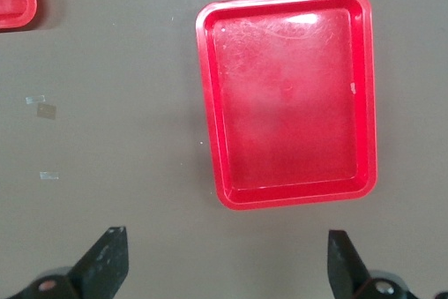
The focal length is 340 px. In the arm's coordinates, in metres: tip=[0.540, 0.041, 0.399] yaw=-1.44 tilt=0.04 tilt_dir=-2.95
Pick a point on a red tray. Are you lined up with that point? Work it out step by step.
Red tray: pixel (287, 60)
Where the gripper would land: (244, 110)
Gap right in the picture: about 0.071 m
Gap up in the picture: about 0.082 m
Picture right, in the arm's axes = (cos(yaw), sin(yaw)) = (cos(-1.44), sin(-1.44)) = (0.130, -0.991)
Picture up, in the arm's axes = (-sin(yaw), cos(yaw)) = (0.991, 0.130)
Move = gap right * picture right + gap up * picture up = 0.071 * (0.130, -0.991) + 0.082 * (0.991, 0.130) = (0.090, -0.060) m
New position = tip + move = (0.540, 0.041) + (0.090, -0.060) = (0.630, -0.019) m
Length of the move = sqrt(0.090^2 + (-0.060)^2) = 0.108 m
Lined up (within 0.02 m)? 0.108 >= 0.02, so no
